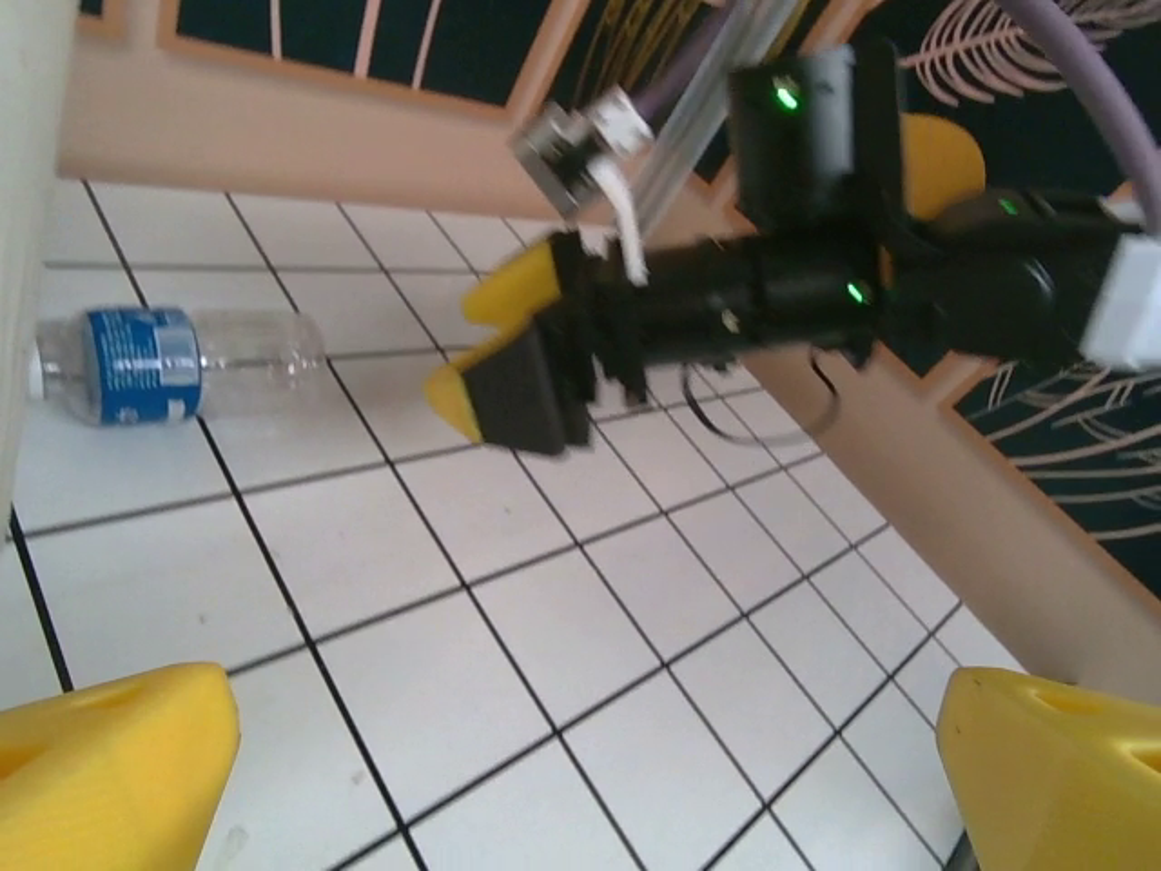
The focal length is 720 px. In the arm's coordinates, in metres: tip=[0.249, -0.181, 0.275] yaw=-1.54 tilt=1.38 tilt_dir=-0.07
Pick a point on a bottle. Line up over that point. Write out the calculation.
Bottle: at (118, 367)
Going straight down, the gripper lands: below the picture
Gap right in the picture ≈ -0.154 m
Gap up in the picture ≈ 0.246 m
Picture right, in the arm's axes = (cos(yaw), sin(yaw)) = (cos(-1.54), sin(-1.54)) = (0.031, -1.000)
Picture up, in the arm's axes = (-sin(yaw), cos(yaw)) = (1.000, 0.031)
Move = gap right × picture right + gap up × picture up = -0.154 × (0.031, -1.000) + 0.246 × (1.000, 0.031) = (0.241, 0.162) m
New position = tip + move = (0.249, -0.181) + (0.241, 0.162) = (0.490, -0.019) m
Length of the move = √(0.241² + 0.162²) = 0.290 m
Lined up before moving (within 0.02 m)? 0.290 ≥ 0.02, so no
